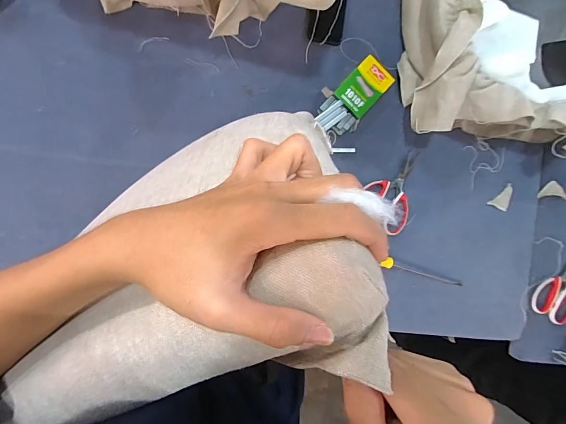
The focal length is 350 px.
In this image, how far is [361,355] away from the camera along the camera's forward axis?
19.6 centimetres

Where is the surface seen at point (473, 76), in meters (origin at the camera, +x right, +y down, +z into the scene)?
(0.323, -0.234, 0.631)

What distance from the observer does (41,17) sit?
1.938 feet

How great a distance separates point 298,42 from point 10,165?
0.60 metres

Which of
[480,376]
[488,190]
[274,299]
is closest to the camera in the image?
[274,299]

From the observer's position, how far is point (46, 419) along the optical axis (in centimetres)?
24.0

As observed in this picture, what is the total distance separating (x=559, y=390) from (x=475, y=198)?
485 millimetres

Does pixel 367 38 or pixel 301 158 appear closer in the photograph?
pixel 301 158

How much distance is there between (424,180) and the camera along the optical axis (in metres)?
0.79

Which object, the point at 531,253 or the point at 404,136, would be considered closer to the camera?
the point at 404,136

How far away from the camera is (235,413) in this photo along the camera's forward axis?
30.9cm

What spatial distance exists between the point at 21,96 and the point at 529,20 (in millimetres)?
924

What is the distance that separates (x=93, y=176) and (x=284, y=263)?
58.9 centimetres

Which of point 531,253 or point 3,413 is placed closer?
point 3,413

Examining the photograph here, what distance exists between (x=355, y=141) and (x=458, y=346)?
77.9cm

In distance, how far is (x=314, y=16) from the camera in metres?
0.68

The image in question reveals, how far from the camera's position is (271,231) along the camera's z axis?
188 millimetres

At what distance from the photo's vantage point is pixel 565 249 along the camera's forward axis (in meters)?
0.86

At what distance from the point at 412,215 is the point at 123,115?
0.63 m

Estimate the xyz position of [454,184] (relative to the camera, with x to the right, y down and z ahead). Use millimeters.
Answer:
(375, -61, 810)

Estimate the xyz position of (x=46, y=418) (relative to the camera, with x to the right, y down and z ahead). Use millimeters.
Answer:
(-175, 152, 239)

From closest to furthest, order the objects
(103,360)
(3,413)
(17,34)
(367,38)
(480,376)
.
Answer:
(103,360), (3,413), (17,34), (367,38), (480,376)

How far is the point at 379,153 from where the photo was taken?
75.5 cm
